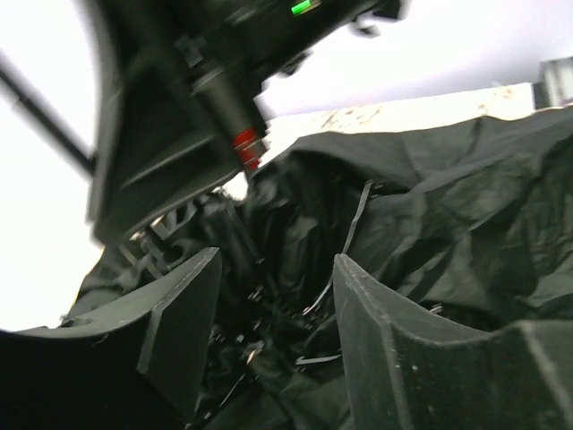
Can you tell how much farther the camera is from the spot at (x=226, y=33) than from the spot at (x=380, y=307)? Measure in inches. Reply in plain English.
Roughly 1.8 inches.
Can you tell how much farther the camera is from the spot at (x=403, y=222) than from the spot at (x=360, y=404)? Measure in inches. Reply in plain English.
Roughly 6.5 inches.
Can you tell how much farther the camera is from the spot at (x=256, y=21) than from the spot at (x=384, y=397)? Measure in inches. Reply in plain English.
Roughly 2.6 inches.
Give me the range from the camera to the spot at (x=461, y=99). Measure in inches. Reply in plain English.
It's 27.1 inches away.
